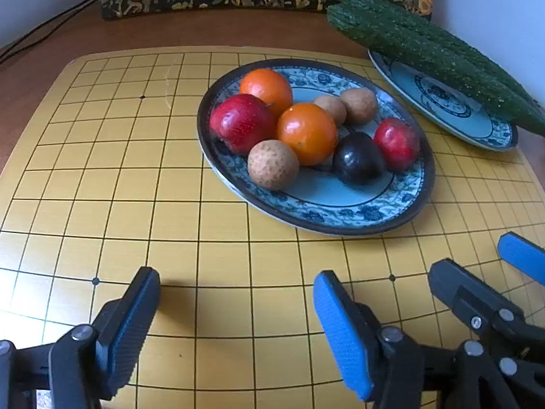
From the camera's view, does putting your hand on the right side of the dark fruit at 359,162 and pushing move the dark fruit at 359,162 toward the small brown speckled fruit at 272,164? Yes.
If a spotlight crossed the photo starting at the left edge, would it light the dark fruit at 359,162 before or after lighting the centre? After.
